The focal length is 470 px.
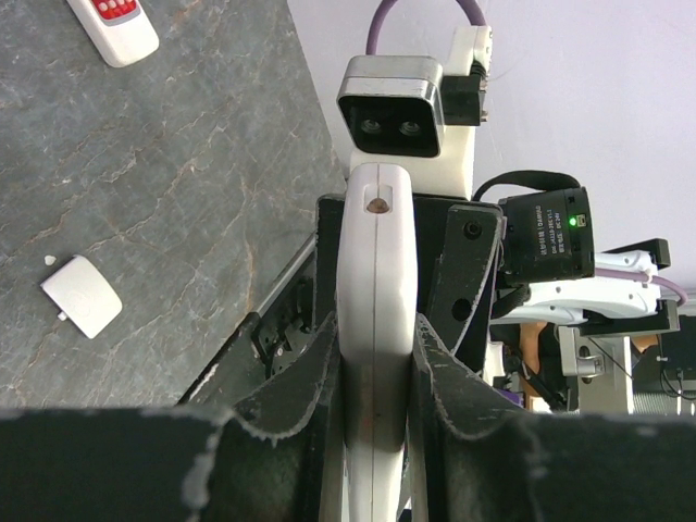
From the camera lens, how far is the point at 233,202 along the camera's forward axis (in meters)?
0.487

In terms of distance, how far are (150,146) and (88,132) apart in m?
0.055

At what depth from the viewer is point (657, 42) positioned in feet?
1.860

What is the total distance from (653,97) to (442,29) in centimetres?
30.1

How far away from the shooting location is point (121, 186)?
367mm

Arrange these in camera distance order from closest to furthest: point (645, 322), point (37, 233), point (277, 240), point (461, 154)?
point (461, 154), point (37, 233), point (645, 322), point (277, 240)

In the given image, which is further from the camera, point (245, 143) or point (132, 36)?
point (245, 143)

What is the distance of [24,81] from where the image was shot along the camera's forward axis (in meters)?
0.311

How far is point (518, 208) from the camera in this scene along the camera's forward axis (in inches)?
10.86

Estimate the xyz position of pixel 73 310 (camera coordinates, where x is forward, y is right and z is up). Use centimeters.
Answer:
(32.0, -17.9, -3.3)

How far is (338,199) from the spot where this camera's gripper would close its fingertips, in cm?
7.8

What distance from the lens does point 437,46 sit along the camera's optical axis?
65.2 centimetres

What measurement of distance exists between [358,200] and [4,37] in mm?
310

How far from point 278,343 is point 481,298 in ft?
1.145

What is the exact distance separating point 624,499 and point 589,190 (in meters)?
0.757

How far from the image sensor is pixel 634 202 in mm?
677

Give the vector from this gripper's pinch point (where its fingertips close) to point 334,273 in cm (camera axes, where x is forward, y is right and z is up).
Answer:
(5.8, -1.5, 1.4)

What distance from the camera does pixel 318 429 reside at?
70 mm

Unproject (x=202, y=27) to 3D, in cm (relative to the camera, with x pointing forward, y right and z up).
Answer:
(47.0, -14.2, 22.9)

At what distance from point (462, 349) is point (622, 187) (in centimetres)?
60.7

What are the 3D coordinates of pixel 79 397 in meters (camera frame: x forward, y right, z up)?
(0.322, -0.176, -0.090)

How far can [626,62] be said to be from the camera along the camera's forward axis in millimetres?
589

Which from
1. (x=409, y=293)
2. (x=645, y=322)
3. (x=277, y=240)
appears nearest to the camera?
(x=409, y=293)

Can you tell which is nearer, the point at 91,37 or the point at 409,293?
the point at 409,293

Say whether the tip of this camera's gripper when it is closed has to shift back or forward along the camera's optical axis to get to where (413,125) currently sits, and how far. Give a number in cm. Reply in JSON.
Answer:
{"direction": "forward", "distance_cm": 4.7}

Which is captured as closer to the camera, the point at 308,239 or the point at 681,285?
the point at 308,239

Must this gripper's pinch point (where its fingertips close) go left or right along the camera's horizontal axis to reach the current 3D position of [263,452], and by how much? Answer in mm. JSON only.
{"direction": "left", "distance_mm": 18}
